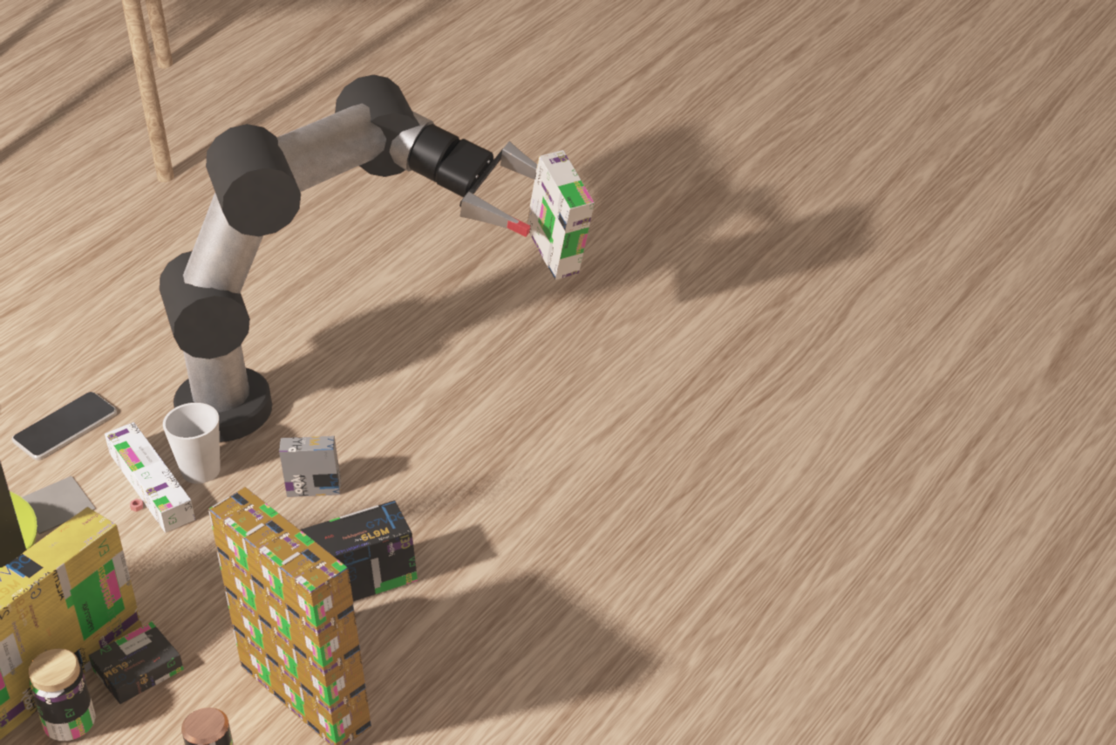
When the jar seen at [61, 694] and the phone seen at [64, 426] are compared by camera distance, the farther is the phone.
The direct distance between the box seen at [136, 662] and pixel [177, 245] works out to 0.9 metres.
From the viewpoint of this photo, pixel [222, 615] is 2.5 metres away.
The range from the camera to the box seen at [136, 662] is 2.4 metres.
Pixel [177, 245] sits 3.1 metres from the camera.
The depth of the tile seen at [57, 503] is 2.7 metres.
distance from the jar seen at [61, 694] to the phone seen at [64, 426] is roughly 0.6 metres
